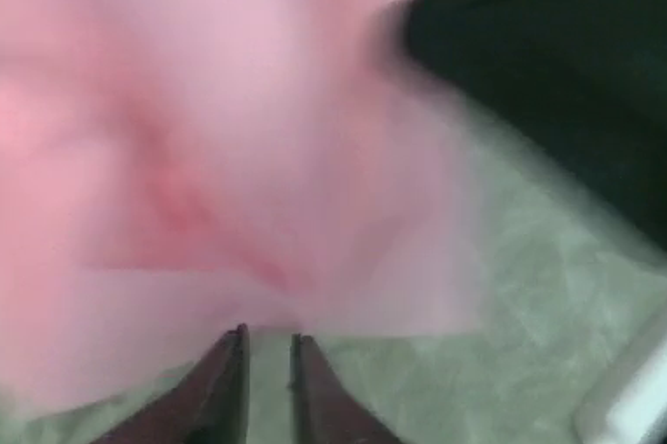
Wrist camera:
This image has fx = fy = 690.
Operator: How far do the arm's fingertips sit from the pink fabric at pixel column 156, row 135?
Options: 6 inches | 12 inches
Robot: 6 inches
